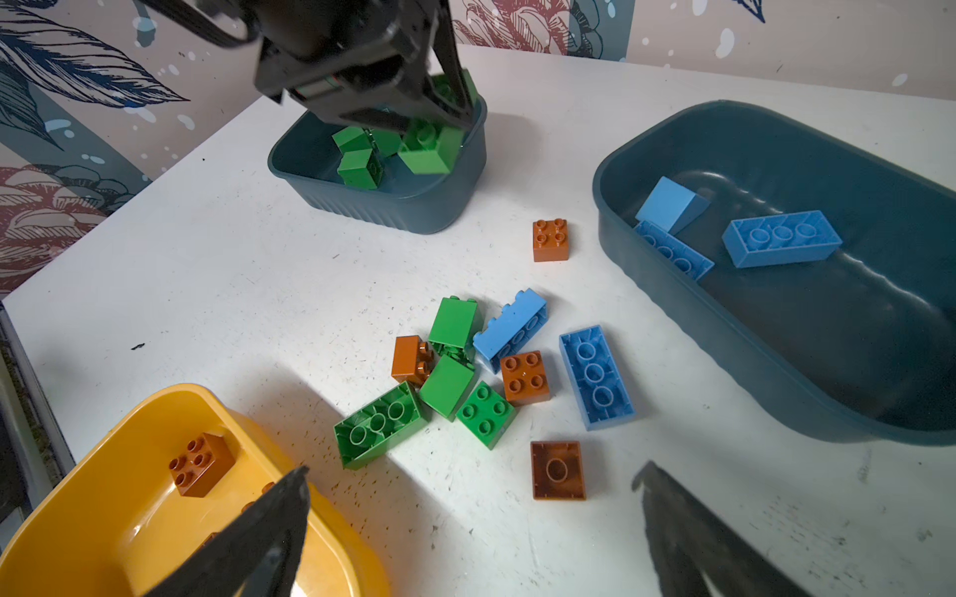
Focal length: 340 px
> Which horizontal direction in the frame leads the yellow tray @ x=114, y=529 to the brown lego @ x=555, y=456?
right
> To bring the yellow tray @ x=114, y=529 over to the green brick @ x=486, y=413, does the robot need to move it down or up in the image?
up
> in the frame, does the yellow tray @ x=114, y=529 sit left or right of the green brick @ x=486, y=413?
left
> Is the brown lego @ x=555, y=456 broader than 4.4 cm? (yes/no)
no
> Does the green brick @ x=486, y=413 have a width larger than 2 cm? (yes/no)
yes
